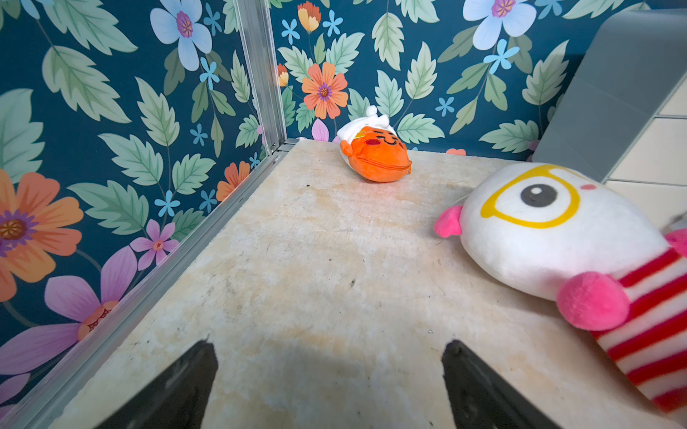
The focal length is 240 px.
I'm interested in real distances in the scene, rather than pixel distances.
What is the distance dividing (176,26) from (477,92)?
406mm

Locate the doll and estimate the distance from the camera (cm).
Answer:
(556, 237), 15.8 cm

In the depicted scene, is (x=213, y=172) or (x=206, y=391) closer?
(x=206, y=391)

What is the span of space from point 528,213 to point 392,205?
14.3 cm

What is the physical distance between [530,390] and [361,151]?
0.258 meters

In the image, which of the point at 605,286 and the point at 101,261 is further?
the point at 101,261

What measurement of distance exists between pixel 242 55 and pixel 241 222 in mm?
266

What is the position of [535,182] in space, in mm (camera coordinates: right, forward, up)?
(156, 185, 24)

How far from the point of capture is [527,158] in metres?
0.381

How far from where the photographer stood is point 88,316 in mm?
245

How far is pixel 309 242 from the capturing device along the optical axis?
25.9 cm

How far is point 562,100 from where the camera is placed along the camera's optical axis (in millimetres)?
323

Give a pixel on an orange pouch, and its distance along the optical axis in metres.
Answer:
(376, 160), 0.308 metres

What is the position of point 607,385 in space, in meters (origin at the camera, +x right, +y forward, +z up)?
(0.176, 0.154, -0.103)

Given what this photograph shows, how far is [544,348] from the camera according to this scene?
0.172 meters

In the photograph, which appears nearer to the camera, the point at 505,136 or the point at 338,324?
the point at 338,324

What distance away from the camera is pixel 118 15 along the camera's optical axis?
0.230 m

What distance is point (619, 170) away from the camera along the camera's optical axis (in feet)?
0.741

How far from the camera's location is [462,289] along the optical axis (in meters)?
0.209
